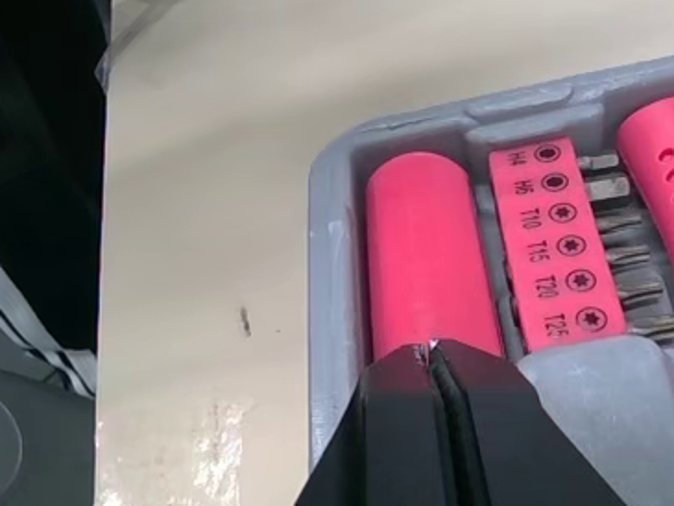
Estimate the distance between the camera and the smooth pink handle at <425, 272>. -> 121 millimeters.
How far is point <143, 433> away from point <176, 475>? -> 12 millimeters.
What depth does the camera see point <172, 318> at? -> 148 millimeters.
